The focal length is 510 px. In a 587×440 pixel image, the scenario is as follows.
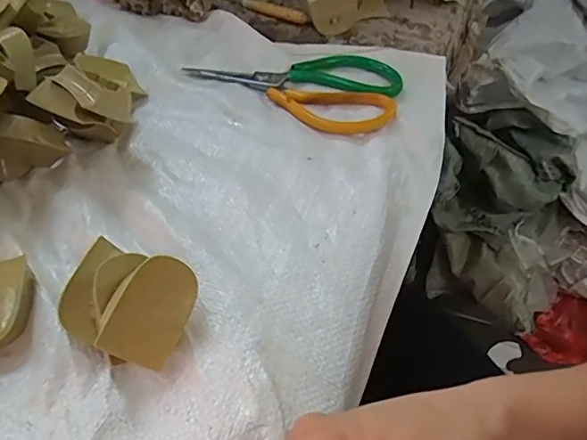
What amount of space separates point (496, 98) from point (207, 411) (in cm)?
80.2

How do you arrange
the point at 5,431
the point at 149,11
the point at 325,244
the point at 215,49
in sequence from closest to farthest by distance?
the point at 5,431 < the point at 325,244 < the point at 215,49 < the point at 149,11

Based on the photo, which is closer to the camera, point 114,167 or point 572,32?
point 114,167

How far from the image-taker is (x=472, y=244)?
3.093 feet

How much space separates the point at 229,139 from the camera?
16.32 inches

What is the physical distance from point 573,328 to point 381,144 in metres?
0.856

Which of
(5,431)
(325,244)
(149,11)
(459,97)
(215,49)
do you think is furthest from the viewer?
(459,97)

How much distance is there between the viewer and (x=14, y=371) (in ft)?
0.928

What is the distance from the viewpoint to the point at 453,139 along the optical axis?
2.711ft

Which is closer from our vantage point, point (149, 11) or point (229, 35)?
point (229, 35)

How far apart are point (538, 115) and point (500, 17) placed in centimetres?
30.3

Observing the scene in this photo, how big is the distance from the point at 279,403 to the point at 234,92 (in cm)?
27.9

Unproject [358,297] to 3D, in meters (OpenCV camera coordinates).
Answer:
(0.042, 0.050, 0.333)

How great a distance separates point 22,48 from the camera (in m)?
0.391

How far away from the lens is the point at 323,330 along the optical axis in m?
0.310

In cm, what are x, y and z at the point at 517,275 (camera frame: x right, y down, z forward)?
(42.4, 10.5, 97.0)

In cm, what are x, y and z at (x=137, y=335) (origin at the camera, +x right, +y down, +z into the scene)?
(-8.2, 6.1, 27.1)

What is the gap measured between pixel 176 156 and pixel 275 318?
6.39 inches

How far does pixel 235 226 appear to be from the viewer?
0.353 meters

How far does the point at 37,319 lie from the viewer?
0.301 metres

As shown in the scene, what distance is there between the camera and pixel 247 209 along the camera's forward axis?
1.190 ft

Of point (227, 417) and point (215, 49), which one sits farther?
point (215, 49)

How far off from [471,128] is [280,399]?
678 mm
